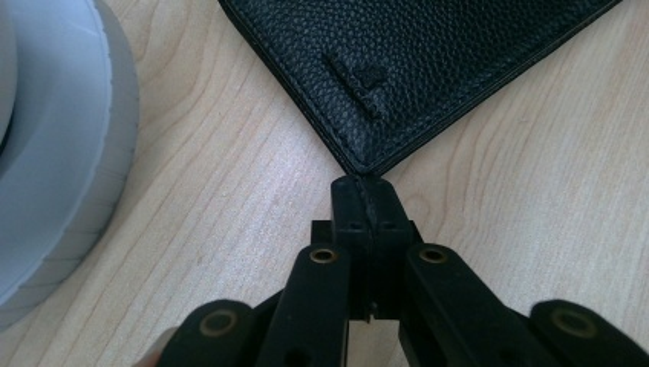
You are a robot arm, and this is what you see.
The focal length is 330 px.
Prompt: What depth does the camera see the point at 430,317 at? Answer in inches.
Response: 2.4

Prompt: Tell me the distance between the camera and the wallet at 414,69. Answer in inches.
Response: 4.3

Prompt: Give me the depth of the point at 216,272. Answer in inches.
Response: 4.4

